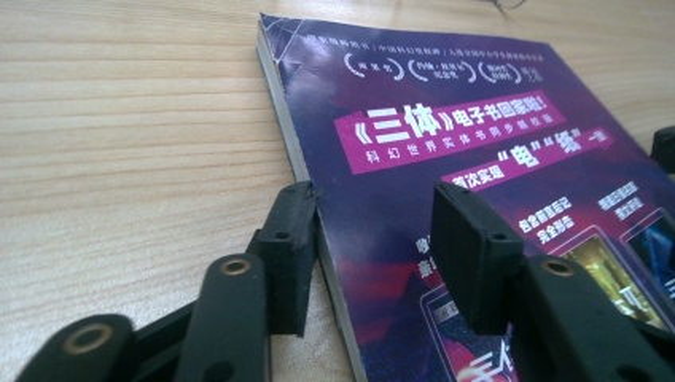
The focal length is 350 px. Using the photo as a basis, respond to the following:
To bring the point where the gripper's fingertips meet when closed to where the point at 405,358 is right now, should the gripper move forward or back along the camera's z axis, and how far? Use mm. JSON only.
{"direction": "back", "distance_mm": 22}

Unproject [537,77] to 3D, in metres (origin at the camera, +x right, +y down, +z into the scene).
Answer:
(0.111, -0.064, 0.192)

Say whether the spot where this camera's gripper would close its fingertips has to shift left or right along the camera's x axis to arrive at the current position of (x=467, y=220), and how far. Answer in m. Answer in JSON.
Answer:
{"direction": "right", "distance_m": 0.019}

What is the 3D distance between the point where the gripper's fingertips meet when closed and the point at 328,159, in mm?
22

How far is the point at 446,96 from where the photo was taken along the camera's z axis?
0.158 m

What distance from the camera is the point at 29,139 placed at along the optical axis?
0.108m

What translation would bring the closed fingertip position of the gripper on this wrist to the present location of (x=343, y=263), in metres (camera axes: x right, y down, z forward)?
(-0.008, 0.013, -0.014)

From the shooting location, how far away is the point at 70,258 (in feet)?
0.309

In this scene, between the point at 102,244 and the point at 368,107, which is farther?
the point at 368,107

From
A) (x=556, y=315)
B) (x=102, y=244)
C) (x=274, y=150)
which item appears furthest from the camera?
(x=274, y=150)

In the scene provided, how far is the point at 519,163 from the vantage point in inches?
5.80

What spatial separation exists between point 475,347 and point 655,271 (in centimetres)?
9.0

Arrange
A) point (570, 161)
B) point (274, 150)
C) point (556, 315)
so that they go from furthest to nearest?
point (570, 161)
point (274, 150)
point (556, 315)

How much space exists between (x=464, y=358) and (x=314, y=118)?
0.293 ft

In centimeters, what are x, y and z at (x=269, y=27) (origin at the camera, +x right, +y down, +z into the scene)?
(-2.8, -6.7, 14.1)

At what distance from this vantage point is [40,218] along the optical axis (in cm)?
9.7

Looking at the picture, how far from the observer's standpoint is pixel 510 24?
236 millimetres

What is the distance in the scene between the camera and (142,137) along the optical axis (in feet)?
0.389

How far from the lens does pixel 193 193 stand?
0.113 meters

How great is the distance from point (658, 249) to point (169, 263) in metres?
0.183

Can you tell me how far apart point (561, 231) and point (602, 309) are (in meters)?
0.088

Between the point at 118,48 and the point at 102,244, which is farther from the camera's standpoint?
the point at 118,48

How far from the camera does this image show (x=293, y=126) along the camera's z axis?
0.389ft

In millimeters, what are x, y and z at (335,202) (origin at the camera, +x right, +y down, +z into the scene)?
(-1, 4, 109)

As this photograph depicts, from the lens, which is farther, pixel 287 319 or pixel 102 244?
pixel 102 244

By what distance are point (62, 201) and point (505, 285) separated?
121mm

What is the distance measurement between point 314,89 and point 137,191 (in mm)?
70
